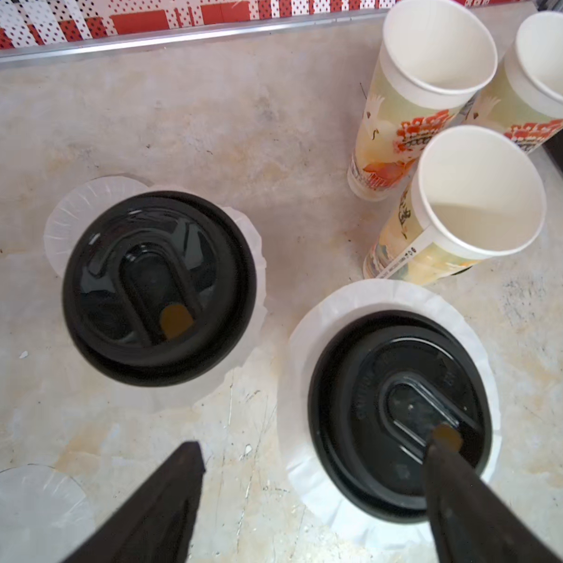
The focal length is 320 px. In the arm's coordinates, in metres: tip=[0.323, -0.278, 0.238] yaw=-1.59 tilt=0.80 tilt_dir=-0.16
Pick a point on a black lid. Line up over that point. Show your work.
Black lid: pixel (161, 270)
Spot straight below the gripper: (293, 433)
Gap right in the image ≈ -0.063 m
Gap up in the image ≈ 0.067 m
Image right, in the arm's axes = (cos(yaw), sin(yaw)) = (cos(-1.59), sin(-1.59)) = (-0.019, -1.000)
Image up, in the arm's axes = (-sin(yaw), cos(yaw)) = (1.000, -0.019)
Move = gap right * image right + gap up * image up = -0.063 * (-0.019, -1.000) + 0.067 * (1.000, -0.019) = (0.068, 0.062) m
New position = tip + move = (0.323, -0.278) + (0.068, 0.062) = (0.391, -0.216) m
Distance to move = sqrt(0.068^2 + 0.062^2) = 0.092 m
Already lined up (within 0.02 m)? 0.092 >= 0.02, so no
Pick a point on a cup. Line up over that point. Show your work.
Cup: pixel (436, 63)
Spot straight below the gripper: (293, 433)
Gap right in the image ≈ 0.118 m
Gap up in the image ≈ 0.265 m
Image right, in the arm's axes = (cos(yaw), sin(yaw)) = (cos(-1.59), sin(-1.59)) = (-0.019, -1.000)
Image up, in the arm's axes = (-sin(yaw), cos(yaw)) = (1.000, -0.019)
Move = gap right * image right + gap up * image up = 0.118 * (-0.019, -1.000) + 0.265 * (1.000, -0.019) = (0.263, -0.123) m
New position = tip + move = (0.323, -0.278) + (0.263, -0.123) = (0.586, -0.401) m
Distance to move = sqrt(0.263^2 + (-0.123)^2) = 0.290 m
Already lined up (within 0.02 m)? 0.290 >= 0.02, so no
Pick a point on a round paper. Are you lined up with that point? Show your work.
Round paper: pixel (23, 517)
Spot straight below the gripper: (293, 433)
Gap right in the image ≈ -0.206 m
Gap up in the image ≈ -0.074 m
Image right, in the arm's axes = (cos(yaw), sin(yaw)) = (cos(-1.59), sin(-1.59)) = (-0.019, -1.000)
Image up, in the arm's axes = (-sin(yaw), cos(yaw)) = (1.000, -0.019)
Move = gap right * image right + gap up * image up = -0.206 * (-0.019, -1.000) + (-0.074) * (1.000, -0.019) = (-0.070, 0.207) m
New position = tip + move = (0.323, -0.278) + (-0.070, 0.207) = (0.253, -0.071) m
Distance to move = sqrt((-0.070)^2 + 0.207^2) = 0.219 m
Lined up (within 0.02 m)? 0.219 >= 0.02, so no
